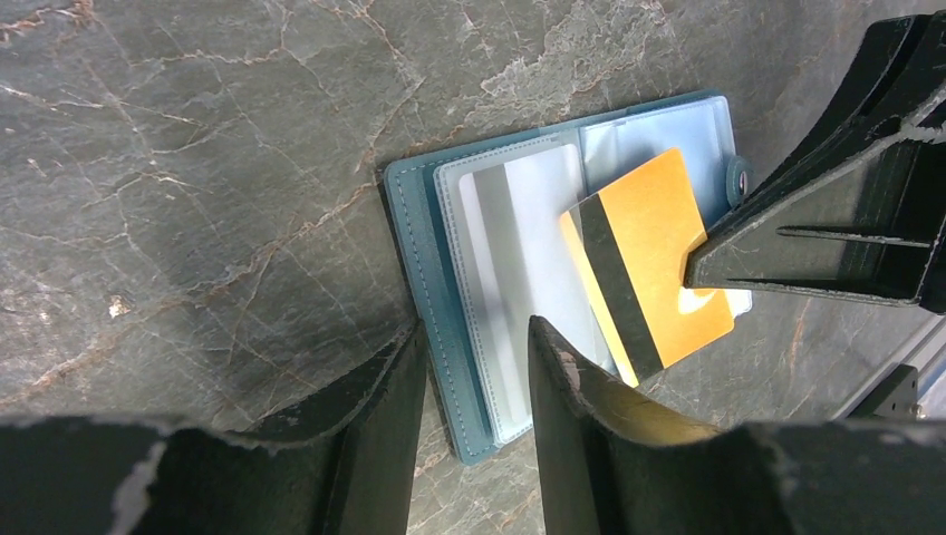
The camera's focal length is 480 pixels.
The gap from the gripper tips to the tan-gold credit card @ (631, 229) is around 7.3 cm.
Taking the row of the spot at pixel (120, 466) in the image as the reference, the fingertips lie above it.
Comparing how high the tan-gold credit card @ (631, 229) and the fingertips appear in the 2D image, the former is higher.
